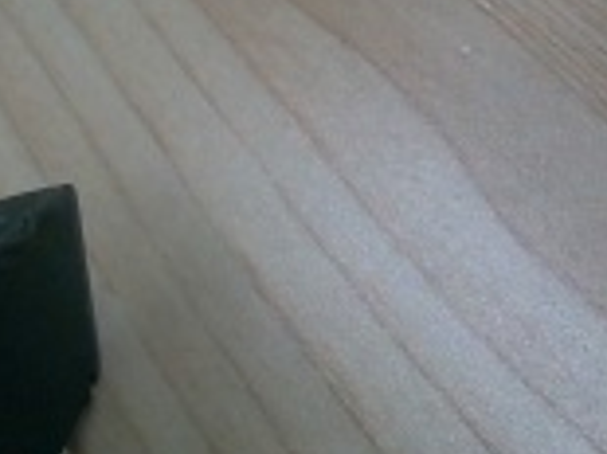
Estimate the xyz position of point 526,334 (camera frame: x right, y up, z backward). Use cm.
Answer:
(2.5, -1.2, -9.5)

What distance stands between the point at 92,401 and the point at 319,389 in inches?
0.98

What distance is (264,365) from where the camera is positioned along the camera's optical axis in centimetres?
9.8

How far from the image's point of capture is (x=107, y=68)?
117mm

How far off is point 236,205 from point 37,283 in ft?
0.113

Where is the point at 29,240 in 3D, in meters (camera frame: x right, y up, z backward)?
(-0.022, -0.001, -0.074)

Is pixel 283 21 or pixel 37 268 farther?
pixel 283 21

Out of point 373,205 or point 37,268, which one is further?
point 373,205

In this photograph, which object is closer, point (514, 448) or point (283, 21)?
point (514, 448)

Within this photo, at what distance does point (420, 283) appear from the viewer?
0.325 feet

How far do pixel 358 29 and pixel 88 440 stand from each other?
6.0 cm

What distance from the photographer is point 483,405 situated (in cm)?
9.2

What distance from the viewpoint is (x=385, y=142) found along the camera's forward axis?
0.107m

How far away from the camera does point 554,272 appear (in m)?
0.097

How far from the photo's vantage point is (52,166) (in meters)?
0.112

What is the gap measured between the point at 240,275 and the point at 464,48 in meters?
0.042

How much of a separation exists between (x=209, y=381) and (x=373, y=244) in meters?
0.024

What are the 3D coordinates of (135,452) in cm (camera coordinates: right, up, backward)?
(-1.7, -2.4, -9.6)

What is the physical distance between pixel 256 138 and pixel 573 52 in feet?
0.142

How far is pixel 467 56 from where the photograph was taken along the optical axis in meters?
0.110

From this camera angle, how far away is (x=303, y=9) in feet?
0.383
